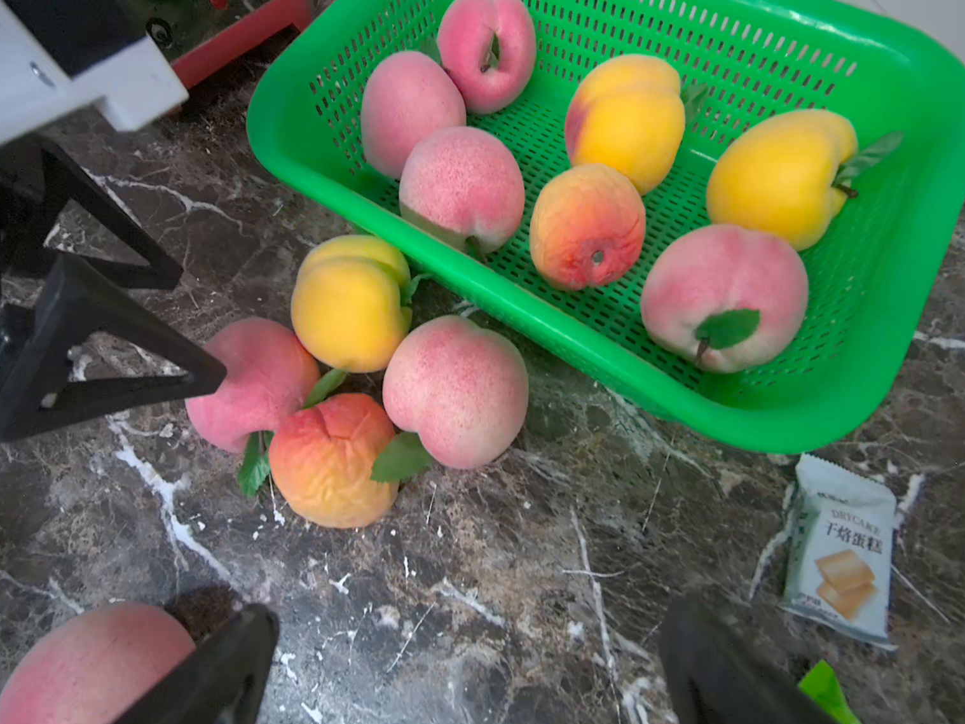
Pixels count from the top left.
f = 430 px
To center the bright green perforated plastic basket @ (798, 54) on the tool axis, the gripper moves 20 cm right and 14 cm up.
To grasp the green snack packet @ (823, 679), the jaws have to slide right.
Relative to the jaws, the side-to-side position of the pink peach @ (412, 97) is 4 cm left.
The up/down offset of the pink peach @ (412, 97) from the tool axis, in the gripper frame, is 12 cm up.
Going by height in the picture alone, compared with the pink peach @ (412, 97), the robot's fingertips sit lower.
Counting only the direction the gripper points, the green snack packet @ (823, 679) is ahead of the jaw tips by 7 cm.
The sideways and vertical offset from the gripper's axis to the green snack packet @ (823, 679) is 18 cm right and 14 cm down.
